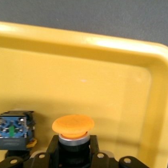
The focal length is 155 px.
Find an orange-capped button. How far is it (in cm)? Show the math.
Location: (72, 125)
Endpoints: (52, 126), (93, 126)
Span in pixels = 93 − 52 = 41 px
Actual span ≈ 3.7 cm
Depth = focal length × actual span / span in pixels = 155 × 3.7 / 41 = 14.0 cm
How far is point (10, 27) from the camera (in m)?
0.157
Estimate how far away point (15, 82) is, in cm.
19.4
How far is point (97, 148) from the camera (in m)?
0.132
